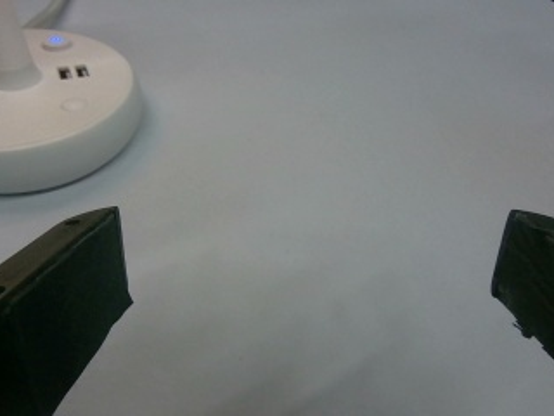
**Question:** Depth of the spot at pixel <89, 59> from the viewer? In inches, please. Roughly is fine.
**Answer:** 8

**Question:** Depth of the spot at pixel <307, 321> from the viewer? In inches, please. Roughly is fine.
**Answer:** 6

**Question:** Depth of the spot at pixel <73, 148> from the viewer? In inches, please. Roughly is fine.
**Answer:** 7

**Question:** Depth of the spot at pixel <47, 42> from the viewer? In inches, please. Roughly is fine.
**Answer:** 8

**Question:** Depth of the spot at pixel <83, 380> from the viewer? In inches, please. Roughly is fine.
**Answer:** 5

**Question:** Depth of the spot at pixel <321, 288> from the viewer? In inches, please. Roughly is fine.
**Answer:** 7

